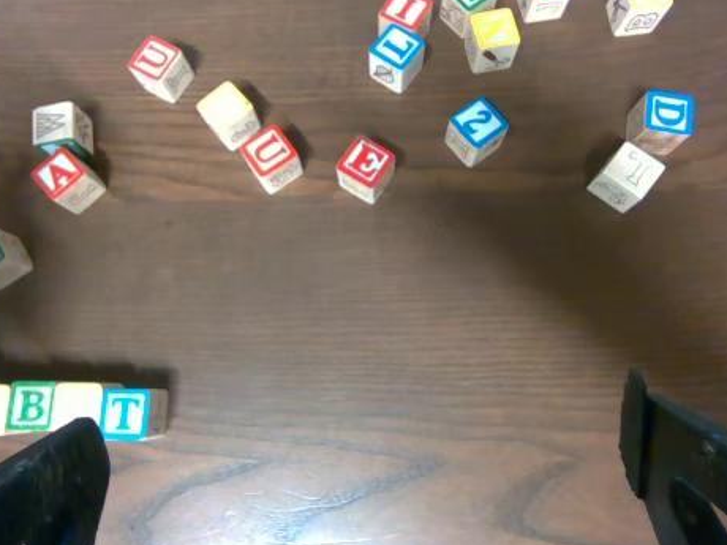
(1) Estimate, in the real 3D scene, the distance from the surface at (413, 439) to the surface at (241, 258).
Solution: Around 17.0 cm
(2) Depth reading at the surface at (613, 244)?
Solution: Around 35.7 cm
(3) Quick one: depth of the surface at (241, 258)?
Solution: Around 36.1 cm
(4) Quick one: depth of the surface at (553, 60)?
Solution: Around 39.2 cm
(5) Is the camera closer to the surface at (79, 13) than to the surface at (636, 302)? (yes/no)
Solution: No
